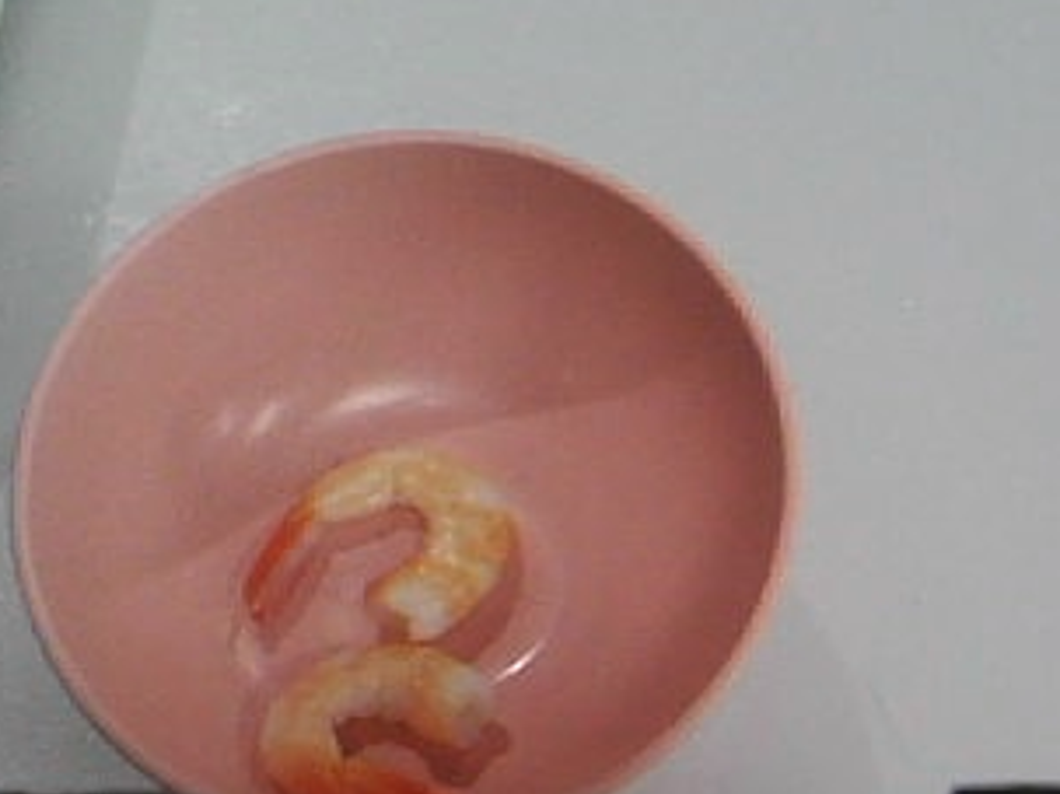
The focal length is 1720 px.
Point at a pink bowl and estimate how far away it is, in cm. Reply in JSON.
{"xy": [470, 299], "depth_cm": 34.5}
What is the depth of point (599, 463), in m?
0.344
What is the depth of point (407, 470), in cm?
34.9
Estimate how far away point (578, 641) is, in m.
0.332
